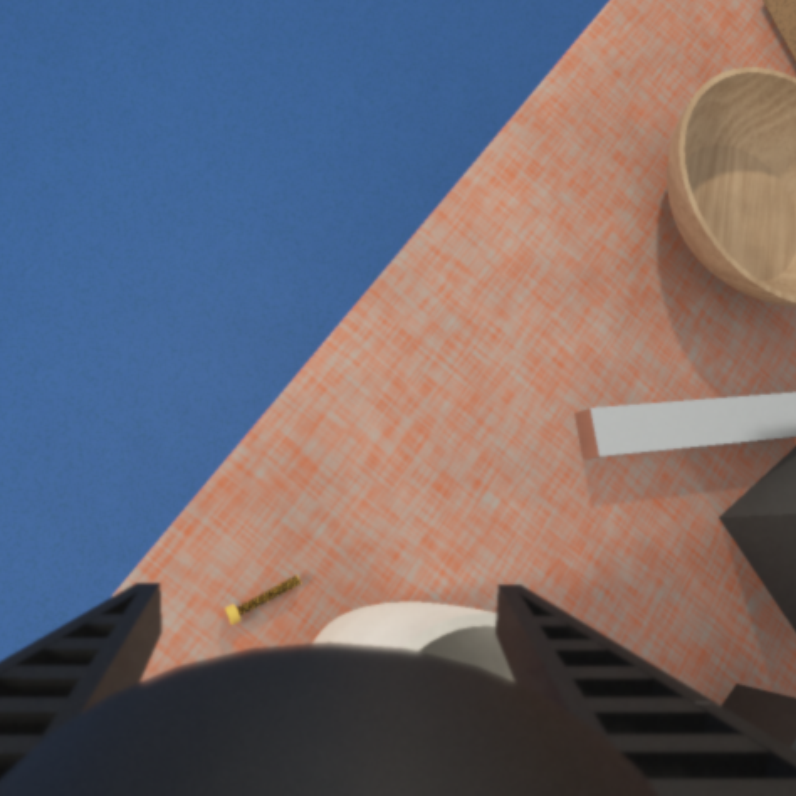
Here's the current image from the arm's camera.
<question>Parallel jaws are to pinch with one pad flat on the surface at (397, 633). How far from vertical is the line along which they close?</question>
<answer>~89°</answer>
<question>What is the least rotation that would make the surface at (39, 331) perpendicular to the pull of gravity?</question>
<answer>~0°</answer>
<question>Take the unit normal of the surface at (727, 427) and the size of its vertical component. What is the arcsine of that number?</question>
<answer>~90°</answer>
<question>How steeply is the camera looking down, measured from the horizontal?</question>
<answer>~67°</answer>
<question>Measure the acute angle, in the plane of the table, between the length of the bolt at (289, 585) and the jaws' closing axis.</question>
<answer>~27°</answer>
